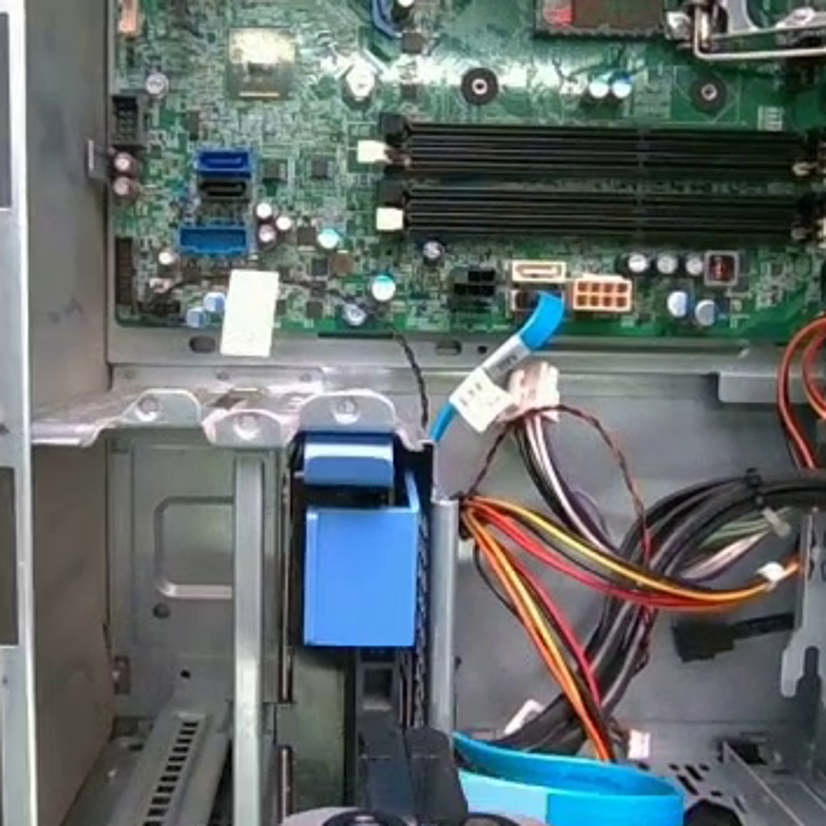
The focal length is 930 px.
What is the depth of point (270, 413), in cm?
16.8
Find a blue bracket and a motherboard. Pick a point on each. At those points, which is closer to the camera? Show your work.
Blue bracket: pixel (361, 602), depth ≈ 17.2 cm
Motherboard: pixel (417, 92), depth ≈ 29.9 cm
Compare the depths: 17.2 < 29.9
Closer: blue bracket
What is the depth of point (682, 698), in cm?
33.5
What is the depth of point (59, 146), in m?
0.257
